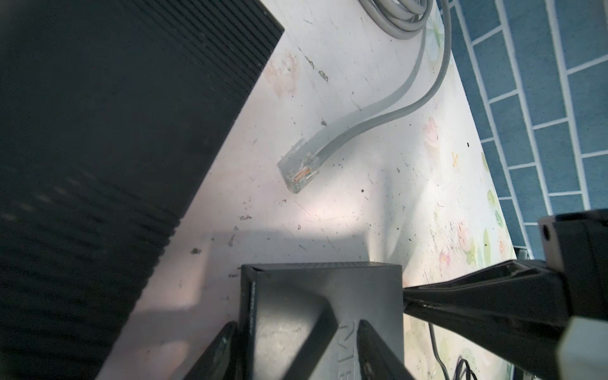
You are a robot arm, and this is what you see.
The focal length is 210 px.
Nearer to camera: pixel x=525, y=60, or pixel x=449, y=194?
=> pixel x=449, y=194
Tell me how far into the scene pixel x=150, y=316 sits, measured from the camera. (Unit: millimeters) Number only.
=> 81
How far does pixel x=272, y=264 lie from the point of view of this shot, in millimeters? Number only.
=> 107
